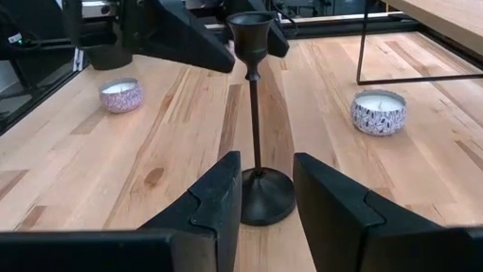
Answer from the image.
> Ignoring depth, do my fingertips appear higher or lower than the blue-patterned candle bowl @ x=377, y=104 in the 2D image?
The fingertips are lower in the 2D image.
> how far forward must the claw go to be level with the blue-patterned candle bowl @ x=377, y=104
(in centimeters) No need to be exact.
25 cm from the fingertips.
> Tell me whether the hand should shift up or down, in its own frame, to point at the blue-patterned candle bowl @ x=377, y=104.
It's down.
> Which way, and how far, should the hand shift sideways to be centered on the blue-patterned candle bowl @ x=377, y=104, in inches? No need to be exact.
From here, 6 in to the right.
